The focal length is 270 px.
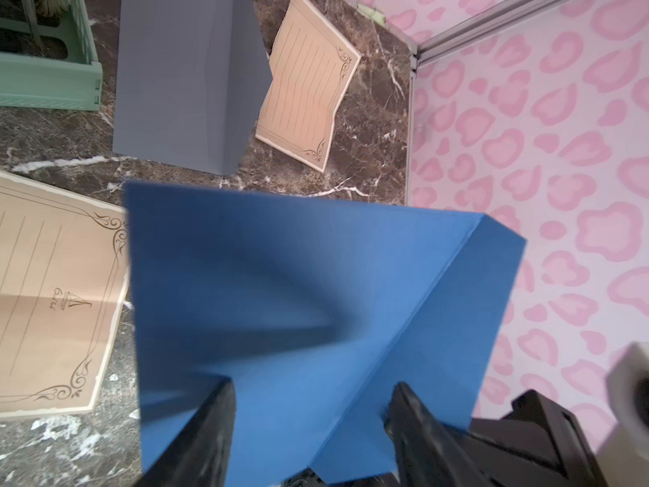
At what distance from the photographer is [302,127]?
0.407 metres

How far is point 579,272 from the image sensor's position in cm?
48.4

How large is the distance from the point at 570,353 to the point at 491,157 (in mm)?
365

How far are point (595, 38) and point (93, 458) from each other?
2.820 feet

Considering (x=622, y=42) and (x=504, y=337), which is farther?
(x=504, y=337)

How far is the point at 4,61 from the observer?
155 mm

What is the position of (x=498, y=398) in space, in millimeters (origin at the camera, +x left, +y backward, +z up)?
(-364, -588, -305)

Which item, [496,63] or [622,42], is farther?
[496,63]

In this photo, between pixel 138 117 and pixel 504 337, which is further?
pixel 504 337

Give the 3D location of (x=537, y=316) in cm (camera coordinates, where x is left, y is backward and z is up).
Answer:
(-40.1, -53.1, -12.9)

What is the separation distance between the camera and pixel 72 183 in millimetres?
242

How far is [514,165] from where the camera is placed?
541mm

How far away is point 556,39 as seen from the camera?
484mm

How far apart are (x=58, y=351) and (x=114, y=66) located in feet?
0.842

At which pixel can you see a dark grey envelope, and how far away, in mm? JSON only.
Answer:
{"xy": [186, 84], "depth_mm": 298}

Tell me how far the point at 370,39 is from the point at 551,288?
537mm

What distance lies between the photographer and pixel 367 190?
521 millimetres

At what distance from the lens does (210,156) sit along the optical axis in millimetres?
321
